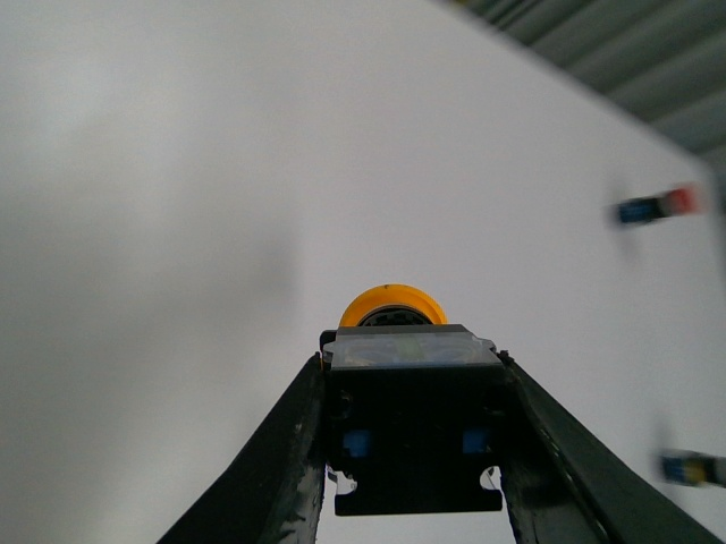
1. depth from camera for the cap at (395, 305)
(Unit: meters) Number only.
0.131
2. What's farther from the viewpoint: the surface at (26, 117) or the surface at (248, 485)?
surface at (26, 117)
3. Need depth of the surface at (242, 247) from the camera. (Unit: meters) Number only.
0.234
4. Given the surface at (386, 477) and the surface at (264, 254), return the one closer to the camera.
surface at (386, 477)
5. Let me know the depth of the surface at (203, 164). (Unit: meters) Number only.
0.233
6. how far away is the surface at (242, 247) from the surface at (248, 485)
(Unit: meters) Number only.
0.183
